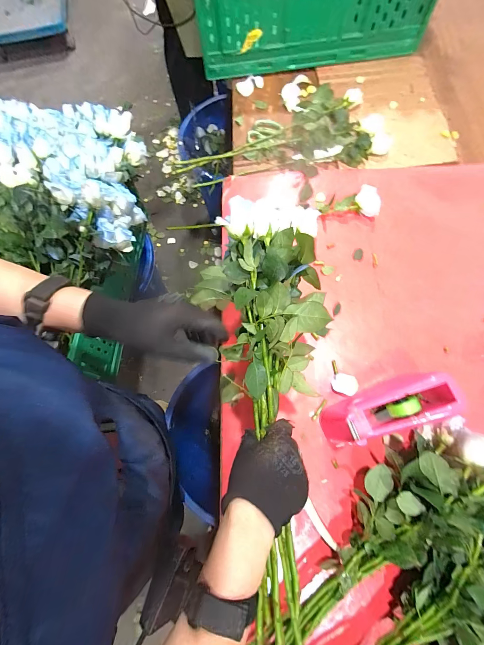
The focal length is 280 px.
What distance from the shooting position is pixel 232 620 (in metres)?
0.228

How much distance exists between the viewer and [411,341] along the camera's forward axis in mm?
559

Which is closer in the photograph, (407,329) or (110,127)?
(407,329)

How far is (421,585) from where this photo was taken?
1.327 feet

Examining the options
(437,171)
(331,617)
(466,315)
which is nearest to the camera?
(331,617)

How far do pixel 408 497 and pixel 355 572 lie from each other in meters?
0.133

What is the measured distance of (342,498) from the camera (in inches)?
19.06

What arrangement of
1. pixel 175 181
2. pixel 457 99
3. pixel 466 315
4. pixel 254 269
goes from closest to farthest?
1. pixel 254 269
2. pixel 466 315
3. pixel 457 99
4. pixel 175 181

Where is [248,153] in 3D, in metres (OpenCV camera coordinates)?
(0.017, -0.432, 0.710)

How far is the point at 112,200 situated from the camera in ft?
1.958

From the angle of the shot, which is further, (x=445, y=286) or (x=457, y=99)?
(x=457, y=99)

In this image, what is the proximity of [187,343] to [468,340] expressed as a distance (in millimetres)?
566

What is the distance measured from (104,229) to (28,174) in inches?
9.52

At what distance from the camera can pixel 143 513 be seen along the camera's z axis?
0.947ft

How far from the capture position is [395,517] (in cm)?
41.7

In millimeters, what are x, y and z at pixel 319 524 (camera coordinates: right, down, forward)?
(130, 339, 465)

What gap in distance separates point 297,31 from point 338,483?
1078 millimetres

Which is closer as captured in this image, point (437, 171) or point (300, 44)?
point (437, 171)

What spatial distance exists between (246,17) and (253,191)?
438 millimetres

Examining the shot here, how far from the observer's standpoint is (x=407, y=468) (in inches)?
16.42

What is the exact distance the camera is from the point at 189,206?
161.5 centimetres

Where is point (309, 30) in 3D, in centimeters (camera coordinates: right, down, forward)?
(17.9, -77.1, 73.1)

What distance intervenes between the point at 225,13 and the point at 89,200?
602 mm
